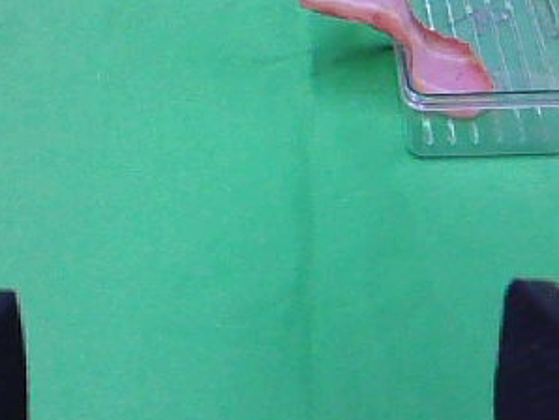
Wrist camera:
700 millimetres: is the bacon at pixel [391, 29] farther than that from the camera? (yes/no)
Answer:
No.
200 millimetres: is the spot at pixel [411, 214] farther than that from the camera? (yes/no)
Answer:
Yes.
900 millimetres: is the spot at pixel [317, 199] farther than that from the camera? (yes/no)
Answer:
No.
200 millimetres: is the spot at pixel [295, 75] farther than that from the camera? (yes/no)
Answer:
Yes.
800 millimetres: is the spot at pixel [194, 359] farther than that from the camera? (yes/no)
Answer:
No.
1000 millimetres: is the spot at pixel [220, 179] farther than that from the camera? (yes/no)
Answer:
No.
